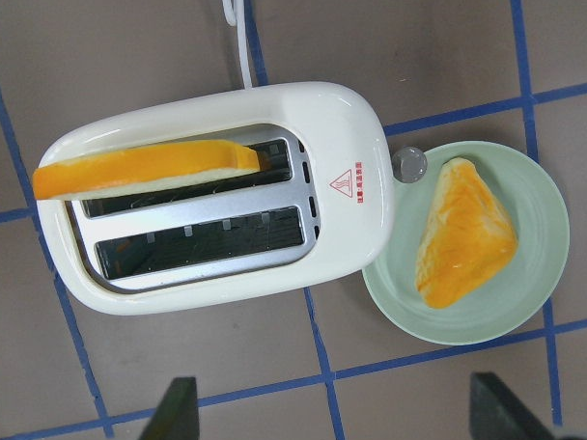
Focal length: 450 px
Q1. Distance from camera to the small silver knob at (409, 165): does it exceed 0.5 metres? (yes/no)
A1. no

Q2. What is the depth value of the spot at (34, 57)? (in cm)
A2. 41.1 centimetres

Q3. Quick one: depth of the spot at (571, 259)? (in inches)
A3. 17.8 inches

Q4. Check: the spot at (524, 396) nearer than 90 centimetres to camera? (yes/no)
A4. yes

